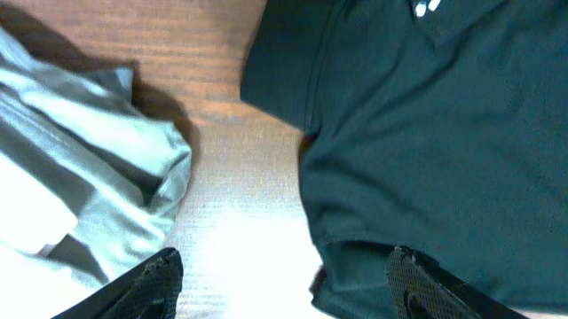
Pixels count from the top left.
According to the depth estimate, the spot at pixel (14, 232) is 17.2 cm from the camera.
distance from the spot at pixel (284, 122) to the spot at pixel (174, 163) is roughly 10.3 cm
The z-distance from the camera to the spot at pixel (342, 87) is 25.7 cm.
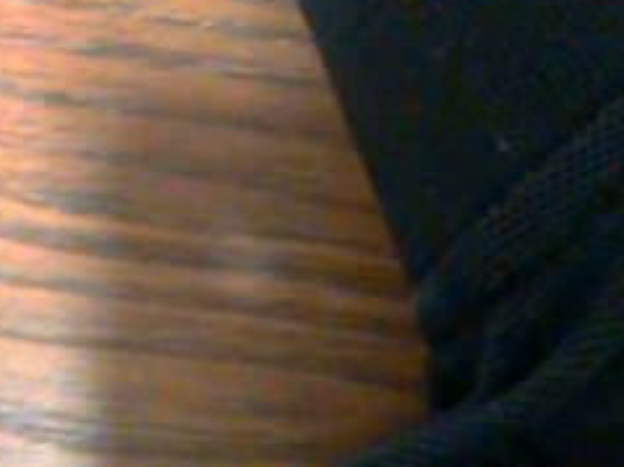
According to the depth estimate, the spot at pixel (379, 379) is 9.8 cm from the camera.
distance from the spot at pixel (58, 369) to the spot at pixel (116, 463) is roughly 1.2 cm
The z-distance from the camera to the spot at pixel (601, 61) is 9.1 cm.
